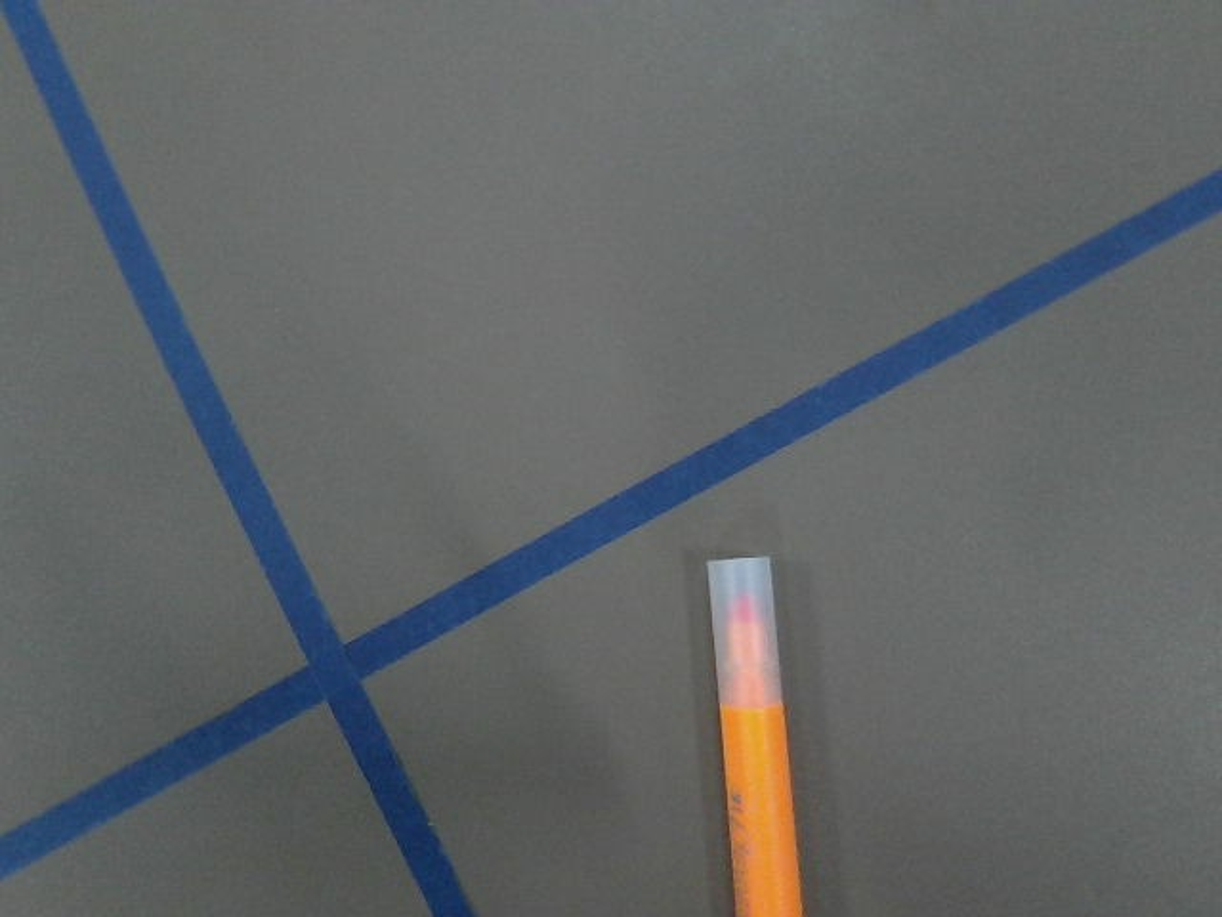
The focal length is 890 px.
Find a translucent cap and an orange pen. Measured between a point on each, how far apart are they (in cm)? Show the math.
Translucent cap: pixel (739, 583), depth ≈ 21.8 cm
Orange pen: pixel (753, 744), depth ≈ 21.3 cm
Offset across the image ≈ 3.8 cm
Depth offset = 21.8 - 21.3 = 0.5 cm
Distance = √(offset across the image² + depth offset²) = √(3.8² + 0.5²) = 3.8 cm
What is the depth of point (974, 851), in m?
0.219
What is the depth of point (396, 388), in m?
0.238
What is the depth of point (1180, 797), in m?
0.218
